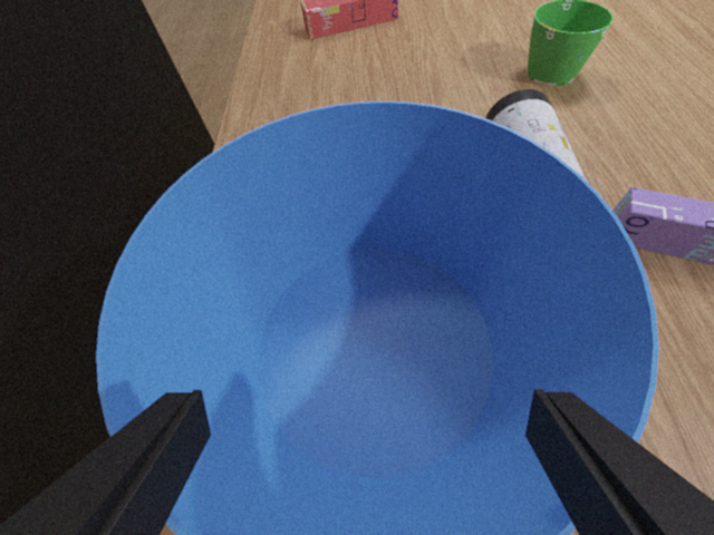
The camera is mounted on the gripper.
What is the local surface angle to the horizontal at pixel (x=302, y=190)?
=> about 75°
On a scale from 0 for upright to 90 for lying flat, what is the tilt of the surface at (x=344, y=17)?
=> about 0°
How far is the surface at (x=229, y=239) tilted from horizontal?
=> about 75°
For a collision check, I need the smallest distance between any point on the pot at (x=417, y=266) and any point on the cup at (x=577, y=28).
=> about 9.2 inches
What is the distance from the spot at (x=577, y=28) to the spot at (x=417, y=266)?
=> about 13.2 inches
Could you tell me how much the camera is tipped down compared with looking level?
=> about 57°
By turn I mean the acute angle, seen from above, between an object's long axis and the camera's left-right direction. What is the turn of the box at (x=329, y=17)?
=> about 17°
